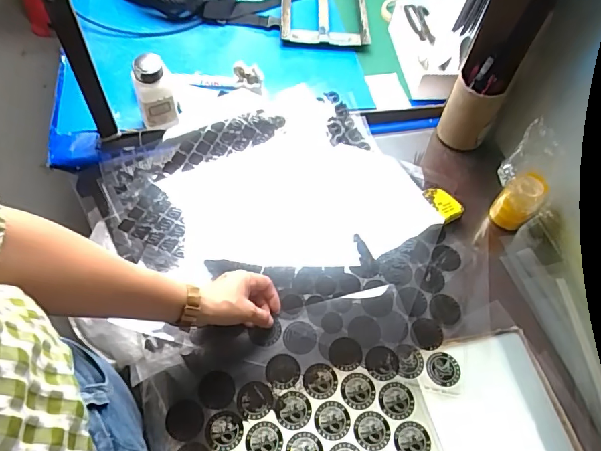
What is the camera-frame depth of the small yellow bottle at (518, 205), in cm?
64.9
